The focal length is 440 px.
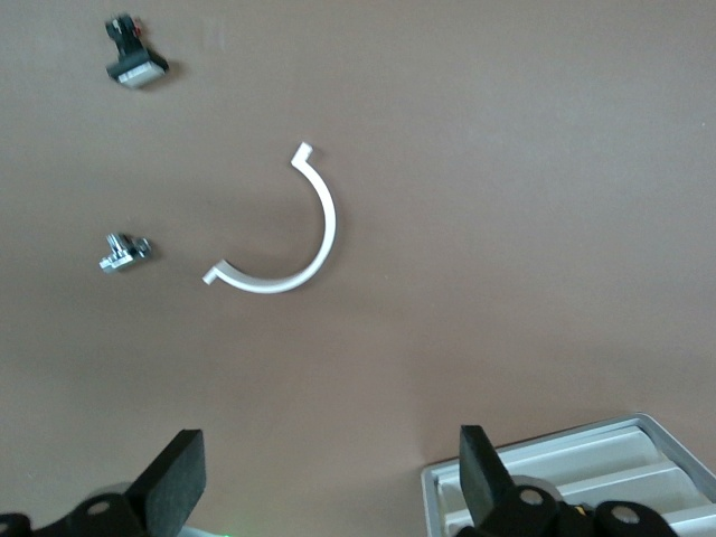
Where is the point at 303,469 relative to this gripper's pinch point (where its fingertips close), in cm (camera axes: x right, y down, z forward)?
(-6.6, 19.8, 41.0)

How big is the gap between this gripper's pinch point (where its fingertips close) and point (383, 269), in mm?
341

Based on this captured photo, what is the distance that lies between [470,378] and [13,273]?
0.574 m

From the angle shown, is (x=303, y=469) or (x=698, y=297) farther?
(x=303, y=469)

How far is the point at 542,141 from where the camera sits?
0.451 m

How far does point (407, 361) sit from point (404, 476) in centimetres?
16.5

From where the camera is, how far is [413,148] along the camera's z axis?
0.461 meters

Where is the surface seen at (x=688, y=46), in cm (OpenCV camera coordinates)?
(31.9, -22.1, 42.0)

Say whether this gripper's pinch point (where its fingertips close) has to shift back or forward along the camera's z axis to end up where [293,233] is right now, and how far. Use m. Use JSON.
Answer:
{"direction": "forward", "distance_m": 0.329}

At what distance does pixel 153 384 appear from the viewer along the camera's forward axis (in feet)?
1.823

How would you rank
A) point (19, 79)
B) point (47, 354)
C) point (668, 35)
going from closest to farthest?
1. point (668, 35)
2. point (19, 79)
3. point (47, 354)

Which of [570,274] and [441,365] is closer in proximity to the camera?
[570,274]

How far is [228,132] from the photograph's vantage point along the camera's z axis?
1.540 ft

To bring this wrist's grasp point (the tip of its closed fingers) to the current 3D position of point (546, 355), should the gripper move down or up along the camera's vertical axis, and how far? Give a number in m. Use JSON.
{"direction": "down", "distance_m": 0.034}

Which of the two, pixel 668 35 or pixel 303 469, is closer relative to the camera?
pixel 668 35

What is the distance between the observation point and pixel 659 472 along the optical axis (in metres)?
0.439

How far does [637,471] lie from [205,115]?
1.946 feet

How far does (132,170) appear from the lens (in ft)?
1.596

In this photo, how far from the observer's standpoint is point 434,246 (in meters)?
0.487

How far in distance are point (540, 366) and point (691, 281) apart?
188mm

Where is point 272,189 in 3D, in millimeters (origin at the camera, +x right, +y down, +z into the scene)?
(-99, -93, 482)

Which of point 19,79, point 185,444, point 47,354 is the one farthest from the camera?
point 47,354

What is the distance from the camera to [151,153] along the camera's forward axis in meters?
0.480

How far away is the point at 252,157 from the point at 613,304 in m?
0.438

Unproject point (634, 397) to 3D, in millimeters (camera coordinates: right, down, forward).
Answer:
(329, 149, 516)

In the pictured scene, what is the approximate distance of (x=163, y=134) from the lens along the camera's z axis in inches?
18.66

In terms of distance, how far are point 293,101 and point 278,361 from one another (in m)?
0.303
